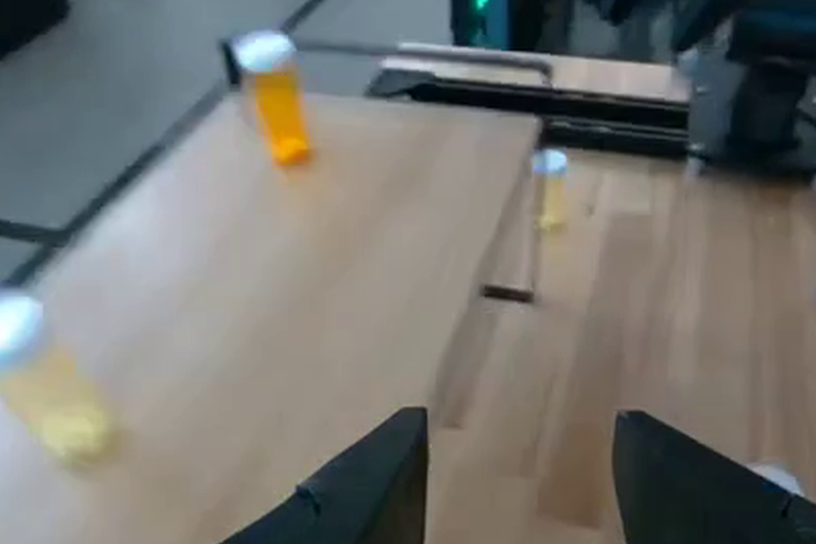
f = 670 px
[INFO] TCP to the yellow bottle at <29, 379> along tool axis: 89 mm
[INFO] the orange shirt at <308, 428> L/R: Not in frame
